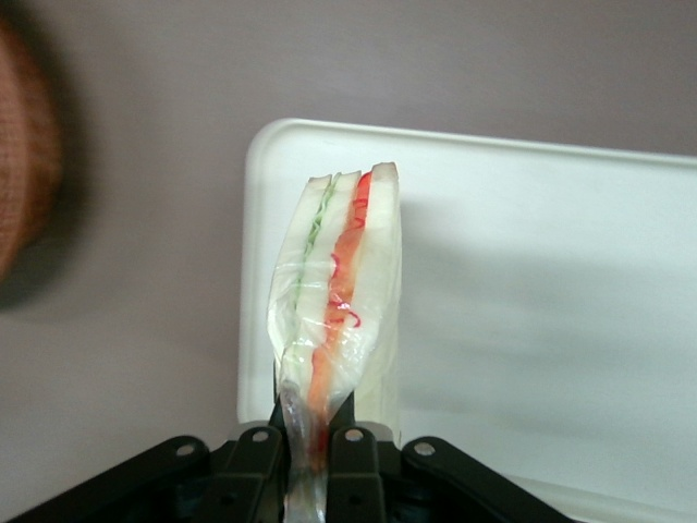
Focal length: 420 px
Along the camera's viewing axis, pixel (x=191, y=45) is thirty centimetres out.
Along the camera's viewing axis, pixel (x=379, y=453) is eleven centimetres out.
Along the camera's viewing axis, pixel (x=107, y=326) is thirty-seven centimetres out.
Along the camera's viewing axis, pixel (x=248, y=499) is nine centimetres out.
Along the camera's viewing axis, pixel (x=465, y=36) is twenty-seven centimetres out.
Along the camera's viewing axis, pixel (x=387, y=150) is twenty-nine centimetres out.
